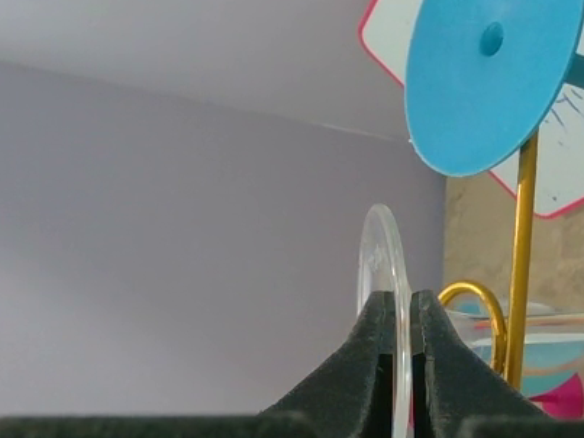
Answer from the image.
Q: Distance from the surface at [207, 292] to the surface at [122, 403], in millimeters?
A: 186mm
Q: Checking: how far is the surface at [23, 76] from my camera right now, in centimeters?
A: 96.6cm
